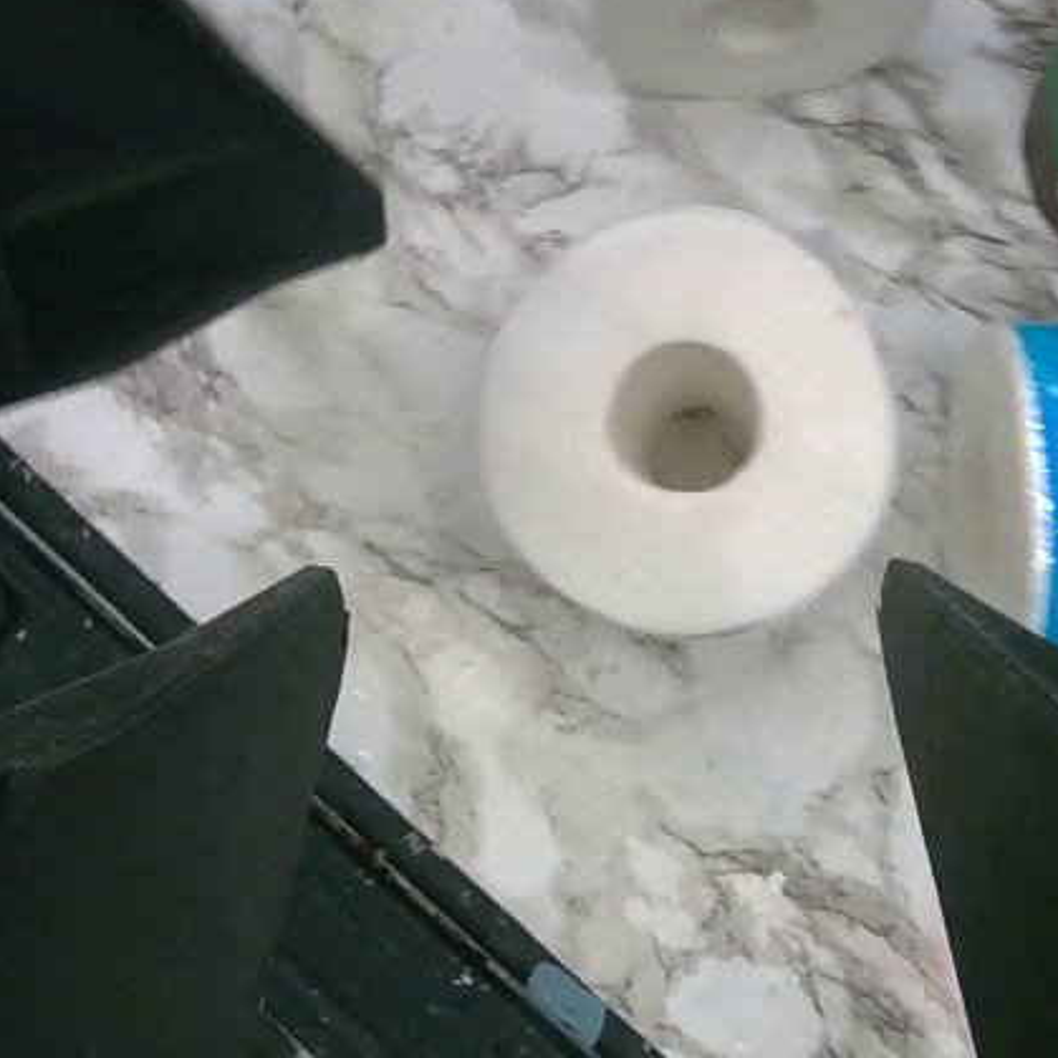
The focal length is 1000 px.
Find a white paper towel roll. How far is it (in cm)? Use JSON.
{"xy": [688, 420], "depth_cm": 29.3}
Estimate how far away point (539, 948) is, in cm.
35.8
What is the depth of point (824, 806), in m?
0.349
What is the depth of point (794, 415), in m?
0.249
